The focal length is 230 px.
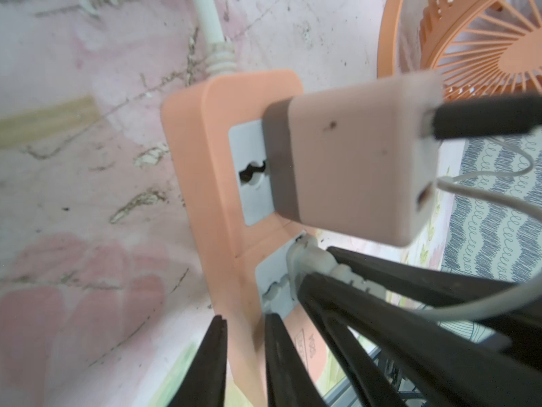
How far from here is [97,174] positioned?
0.071 m

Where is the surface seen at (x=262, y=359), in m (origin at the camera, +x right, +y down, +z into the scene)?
(-0.004, 0.063, 0.101)

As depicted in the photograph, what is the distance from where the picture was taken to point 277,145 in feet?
0.254

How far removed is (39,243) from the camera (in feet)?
0.207

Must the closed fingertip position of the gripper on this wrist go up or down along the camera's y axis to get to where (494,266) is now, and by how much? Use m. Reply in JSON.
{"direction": "down", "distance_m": 0.084}

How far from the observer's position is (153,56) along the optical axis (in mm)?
78

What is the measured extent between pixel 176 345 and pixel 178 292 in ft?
0.082

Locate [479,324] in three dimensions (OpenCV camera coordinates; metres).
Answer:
(0.064, 0.035, 0.079)

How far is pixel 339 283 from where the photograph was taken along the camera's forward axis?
92 mm

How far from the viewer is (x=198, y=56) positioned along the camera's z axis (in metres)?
0.090

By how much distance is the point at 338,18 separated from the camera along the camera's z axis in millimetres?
154

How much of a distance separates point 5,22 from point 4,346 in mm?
87

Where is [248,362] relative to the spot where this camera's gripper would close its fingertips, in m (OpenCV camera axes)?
(0.000, 0.020, 0.011)

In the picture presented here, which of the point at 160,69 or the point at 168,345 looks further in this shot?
the point at 168,345

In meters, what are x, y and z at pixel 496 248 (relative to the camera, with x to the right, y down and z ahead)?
(0.499, 0.093, 0.572)

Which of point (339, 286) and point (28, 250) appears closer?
point (28, 250)

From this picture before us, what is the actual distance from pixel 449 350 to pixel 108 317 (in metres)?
0.110

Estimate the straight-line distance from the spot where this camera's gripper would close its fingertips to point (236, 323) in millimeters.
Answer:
7

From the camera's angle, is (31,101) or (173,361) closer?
(31,101)

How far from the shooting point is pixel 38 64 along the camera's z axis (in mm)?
57

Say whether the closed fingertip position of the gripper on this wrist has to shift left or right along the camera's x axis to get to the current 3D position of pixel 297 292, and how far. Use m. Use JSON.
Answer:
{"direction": "right", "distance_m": 0.022}

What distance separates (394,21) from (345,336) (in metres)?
0.219

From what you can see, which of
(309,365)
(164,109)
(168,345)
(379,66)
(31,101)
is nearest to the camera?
(31,101)

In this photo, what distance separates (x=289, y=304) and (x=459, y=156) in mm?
590

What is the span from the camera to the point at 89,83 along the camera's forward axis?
66 millimetres

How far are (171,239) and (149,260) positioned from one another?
1.1cm

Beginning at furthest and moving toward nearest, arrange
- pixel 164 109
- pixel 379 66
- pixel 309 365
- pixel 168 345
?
pixel 379 66, pixel 309 365, pixel 168 345, pixel 164 109
